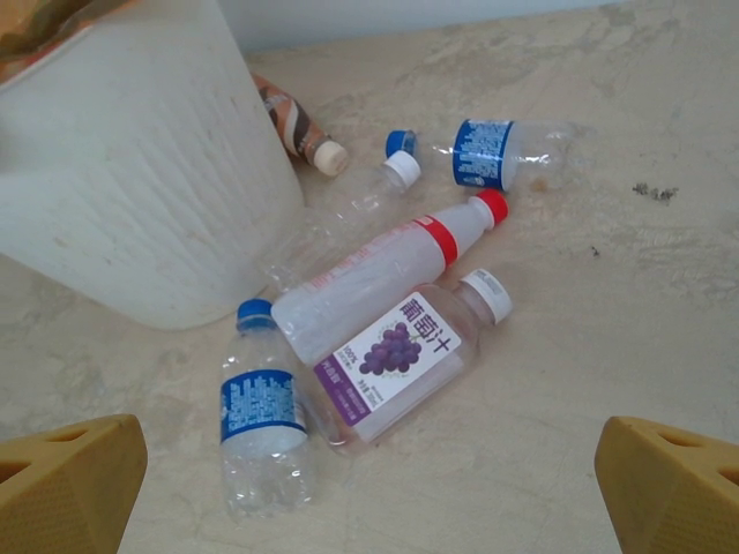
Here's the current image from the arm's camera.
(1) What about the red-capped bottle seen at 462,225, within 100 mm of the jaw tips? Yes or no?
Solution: No
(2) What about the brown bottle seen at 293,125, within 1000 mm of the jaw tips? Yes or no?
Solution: Yes
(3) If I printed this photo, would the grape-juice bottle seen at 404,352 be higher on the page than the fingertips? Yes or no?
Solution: Yes
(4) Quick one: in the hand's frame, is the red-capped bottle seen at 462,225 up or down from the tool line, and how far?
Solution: Down: 53 mm
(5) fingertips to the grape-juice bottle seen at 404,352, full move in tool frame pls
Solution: Right: 23 mm / down: 112 mm / forward: 182 mm
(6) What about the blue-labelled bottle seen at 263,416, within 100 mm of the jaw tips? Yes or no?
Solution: No
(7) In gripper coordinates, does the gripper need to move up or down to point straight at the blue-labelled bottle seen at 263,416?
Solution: Down
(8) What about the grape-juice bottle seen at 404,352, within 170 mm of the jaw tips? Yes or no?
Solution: No
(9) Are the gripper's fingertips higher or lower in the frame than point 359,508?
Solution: Higher
